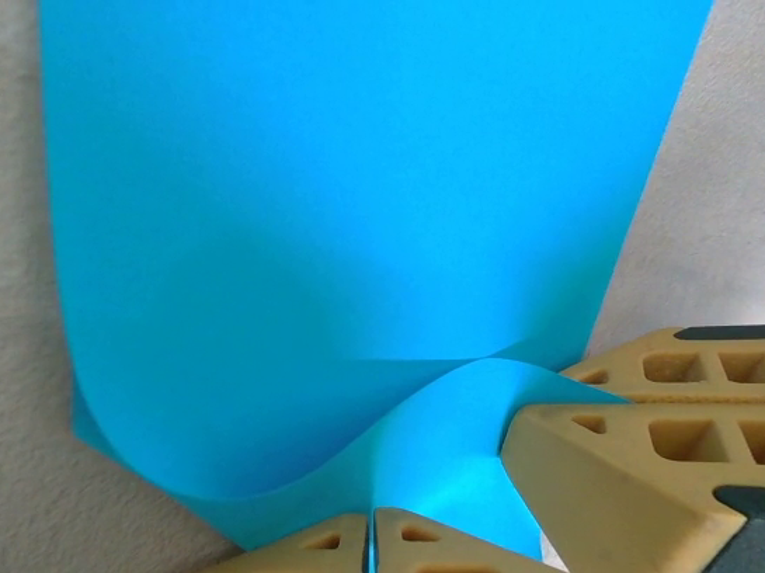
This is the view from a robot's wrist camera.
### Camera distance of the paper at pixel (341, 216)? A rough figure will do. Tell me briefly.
Around 7 cm.

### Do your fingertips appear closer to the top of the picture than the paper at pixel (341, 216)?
No.

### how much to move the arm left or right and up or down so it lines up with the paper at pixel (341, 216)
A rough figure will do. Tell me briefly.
Move 0 cm left and 5 cm up to align with the paper at pixel (341, 216).

